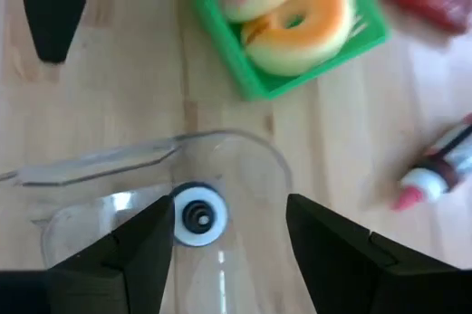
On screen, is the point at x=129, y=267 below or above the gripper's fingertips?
below

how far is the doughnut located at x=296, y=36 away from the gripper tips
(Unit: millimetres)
161

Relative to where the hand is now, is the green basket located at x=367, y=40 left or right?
right

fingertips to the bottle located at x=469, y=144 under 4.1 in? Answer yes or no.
no

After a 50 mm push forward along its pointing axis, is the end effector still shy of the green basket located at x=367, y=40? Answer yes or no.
yes

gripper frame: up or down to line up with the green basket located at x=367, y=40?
up

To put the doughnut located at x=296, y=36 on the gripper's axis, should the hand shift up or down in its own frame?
up

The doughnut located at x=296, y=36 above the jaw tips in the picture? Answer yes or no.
yes

